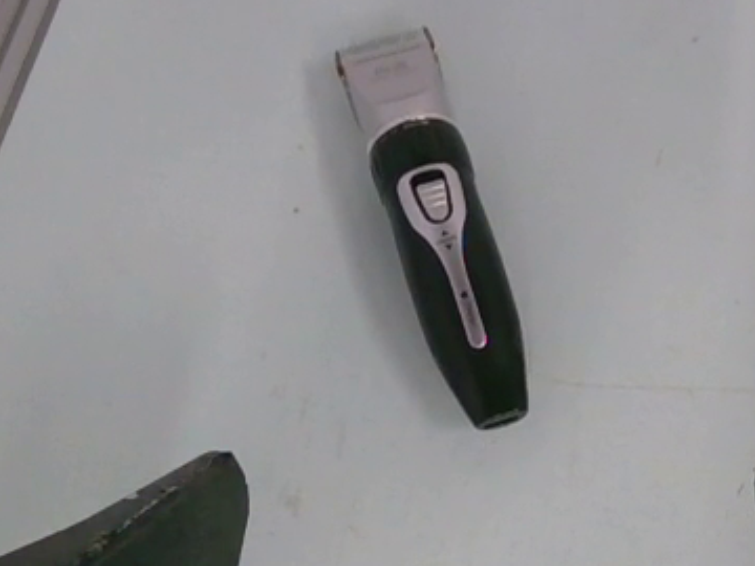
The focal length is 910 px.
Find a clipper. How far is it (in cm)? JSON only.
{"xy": [393, 78], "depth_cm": 37.9}
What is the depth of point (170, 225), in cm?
39.1
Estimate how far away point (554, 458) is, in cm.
35.2
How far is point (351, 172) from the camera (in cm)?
39.8
